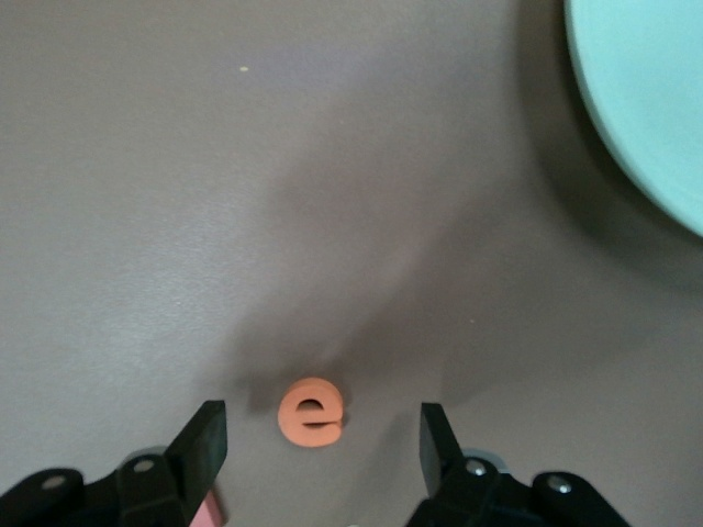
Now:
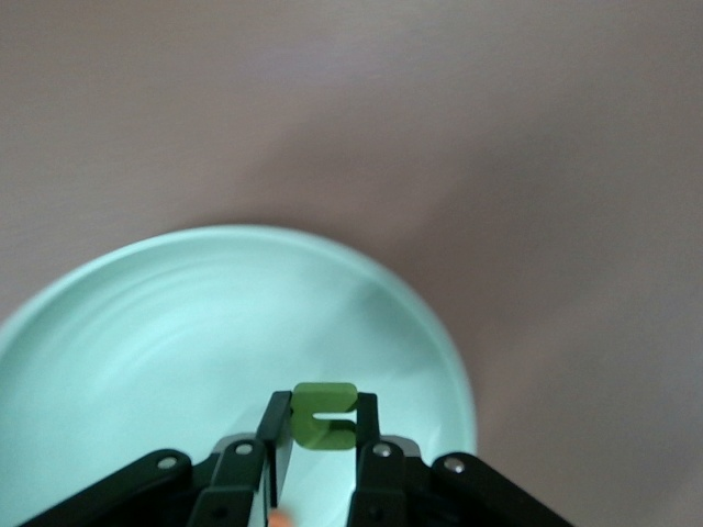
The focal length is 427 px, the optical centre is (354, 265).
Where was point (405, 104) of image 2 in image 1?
out of view
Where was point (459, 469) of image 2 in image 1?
on the gripper
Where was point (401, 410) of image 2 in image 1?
out of view
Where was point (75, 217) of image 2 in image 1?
out of view
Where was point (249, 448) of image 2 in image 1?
on the gripper
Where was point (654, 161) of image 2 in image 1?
out of view
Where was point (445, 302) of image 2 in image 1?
out of view
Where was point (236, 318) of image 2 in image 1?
out of view
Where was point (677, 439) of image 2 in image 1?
out of view
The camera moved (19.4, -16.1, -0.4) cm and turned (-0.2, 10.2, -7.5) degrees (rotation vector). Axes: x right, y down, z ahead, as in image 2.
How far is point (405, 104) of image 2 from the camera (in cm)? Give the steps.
Same point in image 1: out of view, so can't triangulate
Depth ~ 18.7 cm
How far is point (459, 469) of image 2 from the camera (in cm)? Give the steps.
Same point in image 1: it moves with the camera, so can't triangulate
Depth ~ 10.7 cm
